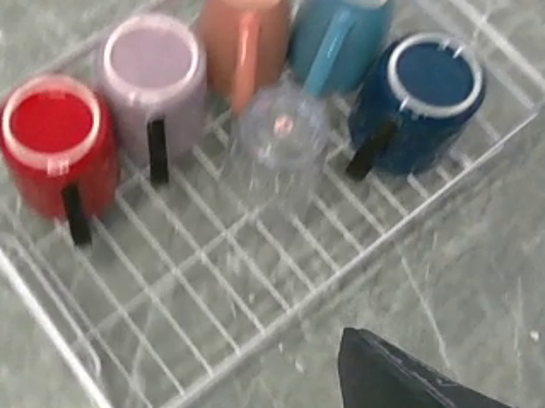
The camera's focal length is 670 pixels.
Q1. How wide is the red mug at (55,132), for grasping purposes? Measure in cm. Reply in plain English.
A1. Side to side, the width of the red mug at (55,132) is about 8.1 cm.

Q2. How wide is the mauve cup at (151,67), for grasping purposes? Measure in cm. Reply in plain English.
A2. Side to side, the width of the mauve cup at (151,67) is about 7.5 cm.

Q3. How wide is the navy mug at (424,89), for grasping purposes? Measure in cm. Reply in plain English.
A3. Side to side, the width of the navy mug at (424,89) is about 8.3 cm.

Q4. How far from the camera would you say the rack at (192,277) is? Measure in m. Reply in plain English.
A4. The range from the camera to the rack at (192,277) is 0.582 m.

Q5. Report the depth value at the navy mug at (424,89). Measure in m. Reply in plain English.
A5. The camera sees the navy mug at (424,89) at a depth of 0.493 m.

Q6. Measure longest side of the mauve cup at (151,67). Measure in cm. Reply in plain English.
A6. The overall length of the mauve cup at (151,67) works out to 12.8 cm.

